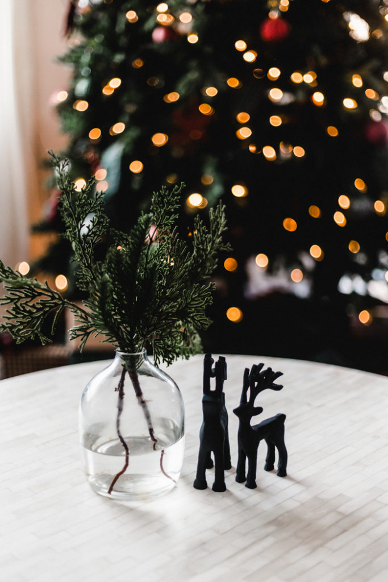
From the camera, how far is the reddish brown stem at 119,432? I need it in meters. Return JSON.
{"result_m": 0.985}
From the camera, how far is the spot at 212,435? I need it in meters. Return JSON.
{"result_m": 0.996}
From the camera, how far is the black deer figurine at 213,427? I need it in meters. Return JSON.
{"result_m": 0.994}
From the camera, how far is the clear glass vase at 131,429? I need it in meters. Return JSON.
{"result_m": 0.989}
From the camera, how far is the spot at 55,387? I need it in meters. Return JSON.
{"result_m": 1.317}
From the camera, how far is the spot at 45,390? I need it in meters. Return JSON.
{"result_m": 1.307}
